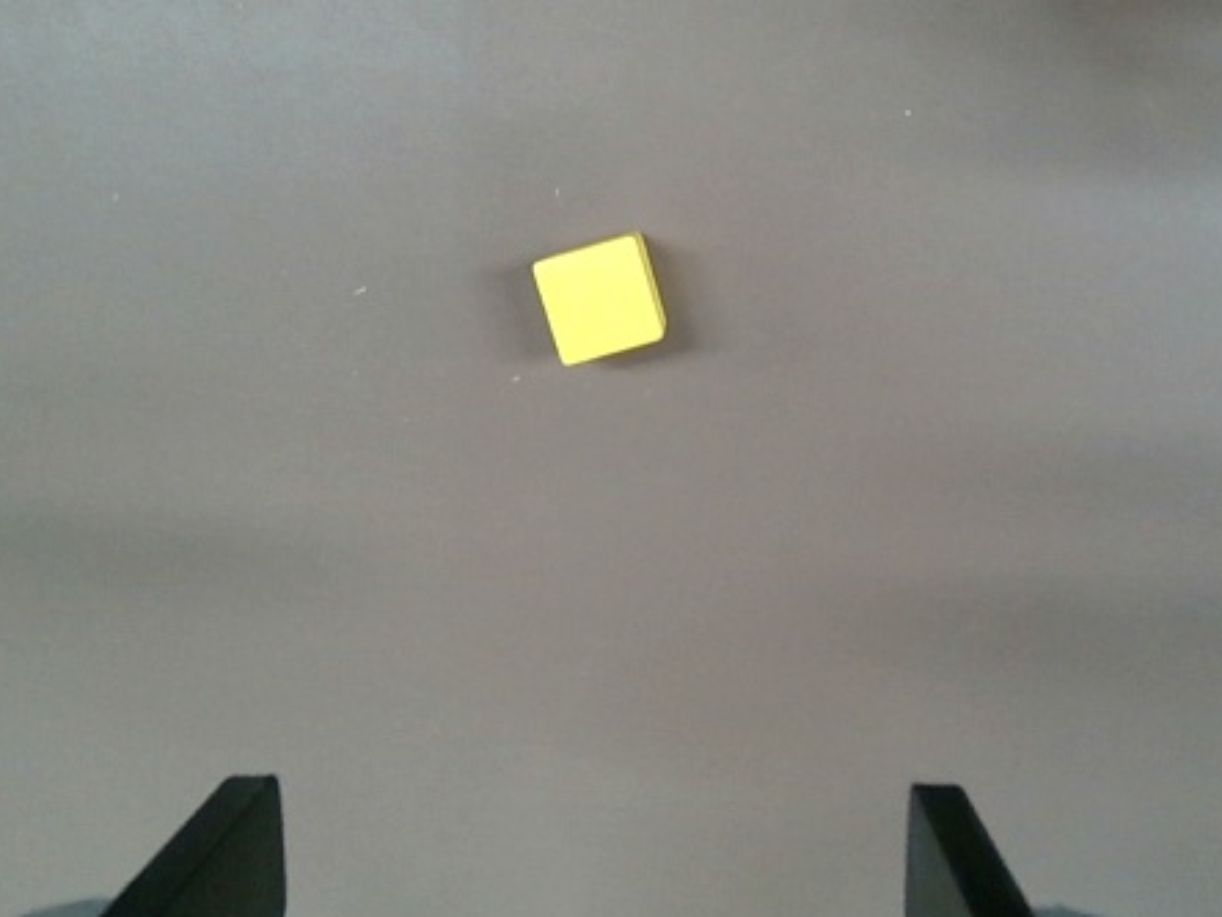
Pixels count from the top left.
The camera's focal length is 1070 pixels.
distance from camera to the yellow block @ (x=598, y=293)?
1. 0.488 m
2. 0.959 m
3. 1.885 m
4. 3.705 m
1
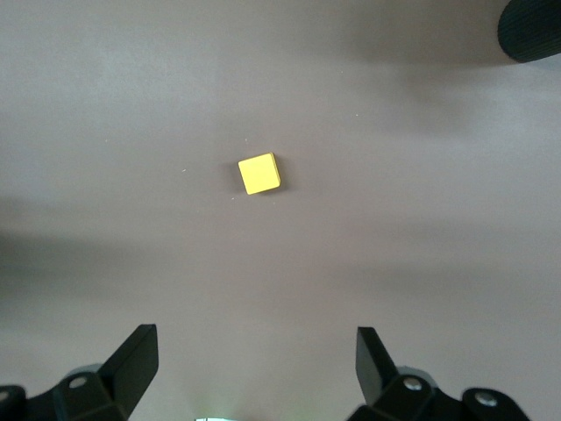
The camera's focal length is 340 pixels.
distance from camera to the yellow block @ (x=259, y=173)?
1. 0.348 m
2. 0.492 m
2
